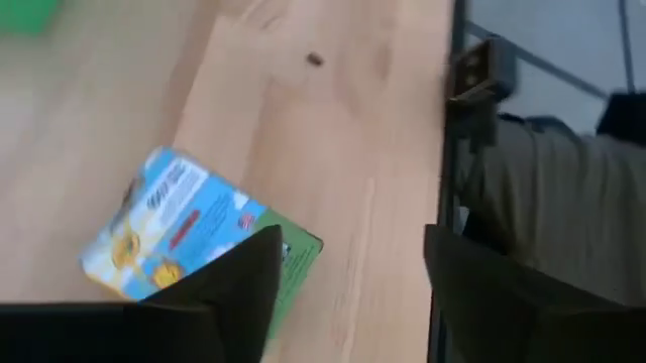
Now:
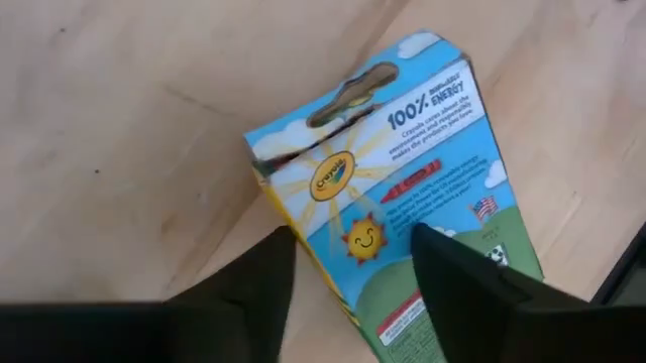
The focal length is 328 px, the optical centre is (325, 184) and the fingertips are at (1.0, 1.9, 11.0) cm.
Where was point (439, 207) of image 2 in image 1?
[212, 235]
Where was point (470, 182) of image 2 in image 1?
[225, 211]
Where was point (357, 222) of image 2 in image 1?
[157, 268]
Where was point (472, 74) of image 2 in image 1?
[191, 159]
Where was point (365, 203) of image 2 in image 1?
[157, 255]
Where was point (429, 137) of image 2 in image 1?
[181, 201]
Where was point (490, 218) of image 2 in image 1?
[253, 225]
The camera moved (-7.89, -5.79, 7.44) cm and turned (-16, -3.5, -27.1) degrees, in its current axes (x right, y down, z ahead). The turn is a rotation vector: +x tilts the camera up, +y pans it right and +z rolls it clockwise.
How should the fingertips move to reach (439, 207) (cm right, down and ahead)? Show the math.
Match in image 1: (212, 235)
Lens distortion: small
Without the rotation = (212, 235) rotated by (16, 3.5, 27.1) degrees = (242, 94)
Disparity in x = 242 - 439 = -197 px
Pixels from centre = 242 - 325 = -83 px
Depth = (focal length * move right - pixels from centre * move ahead) / disparity = (328 * (-7.89) - (-83) * 7.44) / (-197) = (-2587.92 - (-617.52)) / (-197) = -1970.4 / (-197) = 10.0 cm
Right of the camera = (x - centre x) * depth / focal length = (439 - 325) * 10.0 / 328 = 3.5 cm
Down from the camera = (y - centre y) * depth / focal length = (207 - 184) * 10.0 / 328 = 0.7 cm
From the fingertips = (right, down, depth) - fingertips = (3.5, 0.7, 10.0) - (1.0, 1.9, 11.0) = (2.5, -1.2, -1.0) cm
Would closing now pinch that exact spot? maybe
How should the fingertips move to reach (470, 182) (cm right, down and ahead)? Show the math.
Match in image 1: (225, 211)
Lens distortion: small
Without the rotation = (225, 211) rotated by (16, 3.5, 27.1) degrees = (263, 77)
Disparity in x = 263 - 470 = -207 px
Pixels from centre = 263 - 325 = -62 px
Depth = (focal length * move right - pixels from centre * move ahead) / disparity = (328 * (-7.89) - (-62) * 7.44) / (-207) = (-2587.92 - (-461.28)) / (-207) = -2126.64 / (-207) = 10.3 cm
Right of the camera = (x - centre x) * depth / focal length = (470 - 325) * 10.3 / 328 = 4.6 cm
Down from the camera = (y - centre y) * depth / focal length = (182 - 184) * 10.3 / 328 = -0.1 cm
From the fingertips = (right, down, depth) - fingertips = (4.6, -0.1, 10.3) - (1.0, 1.9, 11.0) = (3.6, -2.0, -0.7) cm
Would closing now pinch that exact spot? no
